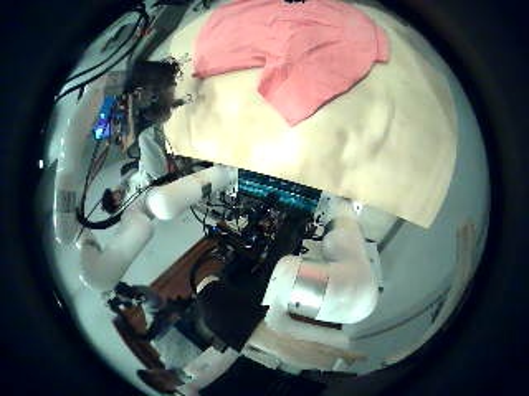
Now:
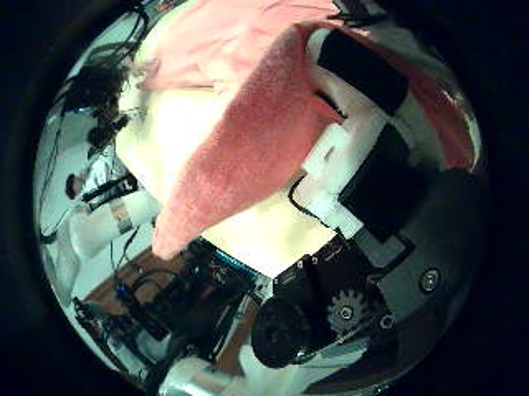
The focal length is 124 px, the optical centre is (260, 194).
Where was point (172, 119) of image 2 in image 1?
[248, 104]
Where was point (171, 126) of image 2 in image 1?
[247, 108]
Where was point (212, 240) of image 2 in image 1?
[284, 174]
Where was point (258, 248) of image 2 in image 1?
[318, 166]
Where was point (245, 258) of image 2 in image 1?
[309, 179]
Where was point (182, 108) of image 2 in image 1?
[255, 96]
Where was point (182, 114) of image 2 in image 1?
[256, 100]
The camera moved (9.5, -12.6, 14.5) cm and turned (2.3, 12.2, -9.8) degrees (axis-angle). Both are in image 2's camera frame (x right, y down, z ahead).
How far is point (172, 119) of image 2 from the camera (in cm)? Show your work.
Match in image 1: (248, 104)
Lens distortion: too large to triangulate
Estimated depth ≈ 16.7 cm
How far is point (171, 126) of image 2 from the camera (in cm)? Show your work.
Match in image 1: (247, 108)
Lens distortion: too large to triangulate
Estimated depth ≈ 17.3 cm
